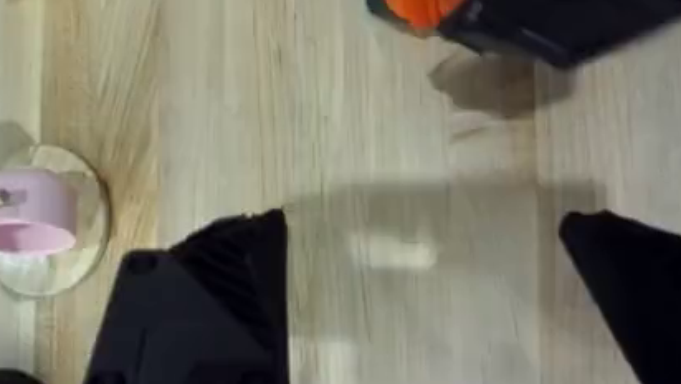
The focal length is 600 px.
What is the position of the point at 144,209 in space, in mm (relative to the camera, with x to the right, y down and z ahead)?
(-127, 11, 382)

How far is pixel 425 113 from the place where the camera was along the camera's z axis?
0.350m

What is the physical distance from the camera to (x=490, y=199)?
34.1 centimetres

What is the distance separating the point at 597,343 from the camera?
0.328m

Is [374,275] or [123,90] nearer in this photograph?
[374,275]

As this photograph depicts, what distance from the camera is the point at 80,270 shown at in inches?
14.99

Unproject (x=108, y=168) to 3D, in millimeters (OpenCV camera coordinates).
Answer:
(-155, -16, 389)

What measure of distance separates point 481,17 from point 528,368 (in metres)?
0.207

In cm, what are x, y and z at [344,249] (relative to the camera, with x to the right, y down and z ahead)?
(0.2, 3.3, 35.6)

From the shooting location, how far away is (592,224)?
0.191 metres

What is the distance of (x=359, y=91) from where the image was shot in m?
0.358

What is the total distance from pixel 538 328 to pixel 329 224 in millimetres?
126

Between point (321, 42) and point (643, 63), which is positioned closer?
point (643, 63)

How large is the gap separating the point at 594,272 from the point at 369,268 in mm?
177

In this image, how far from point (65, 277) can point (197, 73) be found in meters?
0.159

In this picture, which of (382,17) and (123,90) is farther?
(123,90)

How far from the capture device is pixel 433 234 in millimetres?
346

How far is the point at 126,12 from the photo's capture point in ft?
1.281

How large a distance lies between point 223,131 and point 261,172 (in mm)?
37

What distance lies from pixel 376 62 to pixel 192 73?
0.387 feet

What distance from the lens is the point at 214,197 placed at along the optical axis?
0.373m
